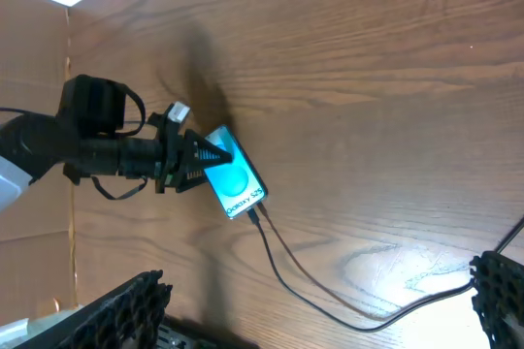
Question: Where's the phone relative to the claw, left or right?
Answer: Left

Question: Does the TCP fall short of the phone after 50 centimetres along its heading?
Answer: No

